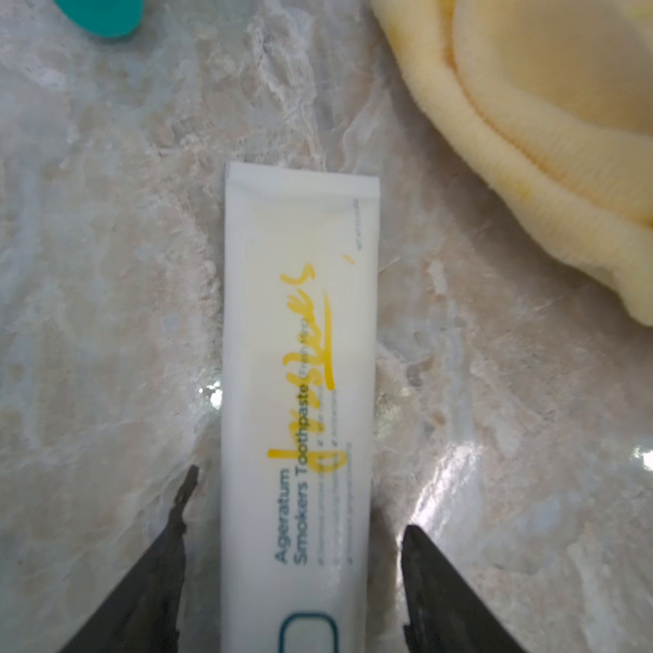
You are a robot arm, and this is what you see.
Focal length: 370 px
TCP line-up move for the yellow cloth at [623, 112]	right: 9.5 centimeters; up: 9.2 centimeters
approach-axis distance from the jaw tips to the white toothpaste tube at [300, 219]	4.2 centimeters
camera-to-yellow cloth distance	10.6 centimeters
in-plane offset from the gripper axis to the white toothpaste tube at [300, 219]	right: 0.1 centimeters; up: 6.7 centimeters
